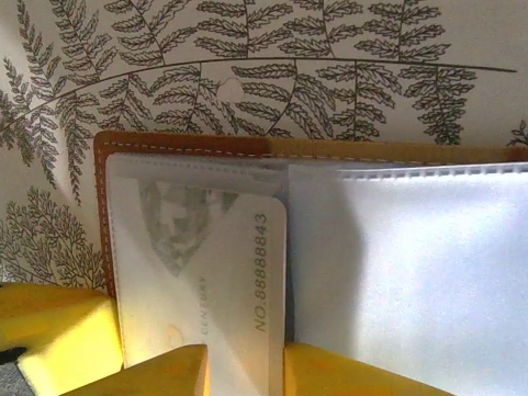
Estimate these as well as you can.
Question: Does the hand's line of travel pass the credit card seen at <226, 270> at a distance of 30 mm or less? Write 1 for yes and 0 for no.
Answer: 1

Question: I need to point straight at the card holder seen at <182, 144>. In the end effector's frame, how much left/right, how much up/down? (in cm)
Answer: Left by 1.6 cm, then up by 3.8 cm

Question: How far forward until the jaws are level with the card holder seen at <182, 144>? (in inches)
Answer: 1.5 in

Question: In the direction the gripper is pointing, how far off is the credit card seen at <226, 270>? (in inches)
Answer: 0.4 in

